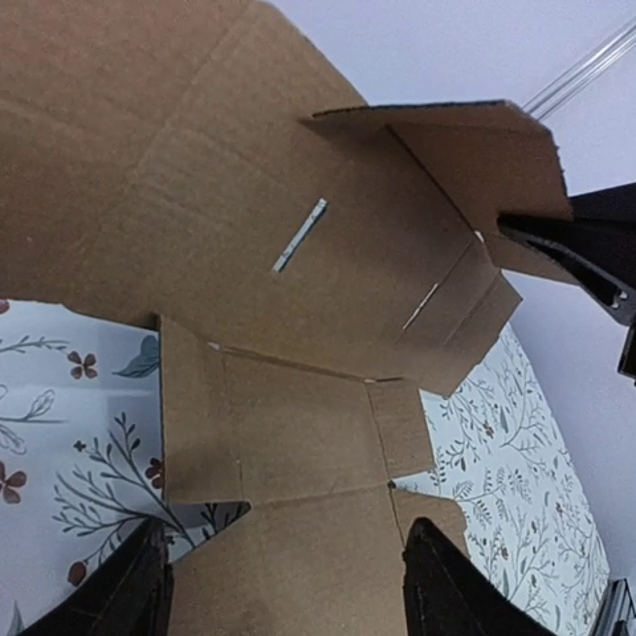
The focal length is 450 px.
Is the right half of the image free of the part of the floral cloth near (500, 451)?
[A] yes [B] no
B
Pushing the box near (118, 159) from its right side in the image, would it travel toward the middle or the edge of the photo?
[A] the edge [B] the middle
A
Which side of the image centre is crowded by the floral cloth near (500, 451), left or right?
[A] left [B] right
B
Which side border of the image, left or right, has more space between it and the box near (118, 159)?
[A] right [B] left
A
